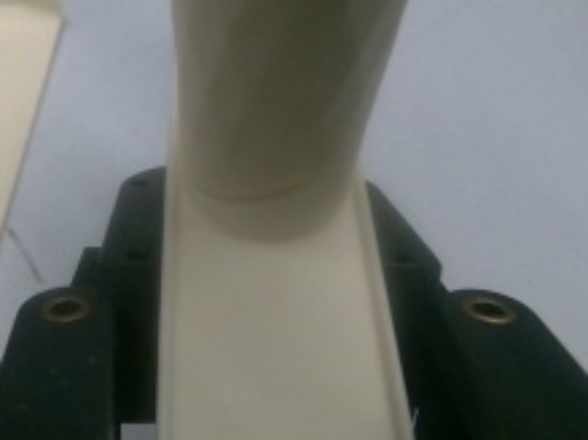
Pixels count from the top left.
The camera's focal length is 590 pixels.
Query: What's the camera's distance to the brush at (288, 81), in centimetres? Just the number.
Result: 7.0
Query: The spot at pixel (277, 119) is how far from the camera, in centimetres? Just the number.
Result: 7.5
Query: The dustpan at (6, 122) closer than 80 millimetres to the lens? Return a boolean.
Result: False
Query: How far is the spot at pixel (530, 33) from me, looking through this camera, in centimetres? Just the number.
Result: 27.9
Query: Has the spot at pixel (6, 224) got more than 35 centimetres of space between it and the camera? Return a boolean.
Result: False
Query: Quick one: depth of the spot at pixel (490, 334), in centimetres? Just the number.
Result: 7.2
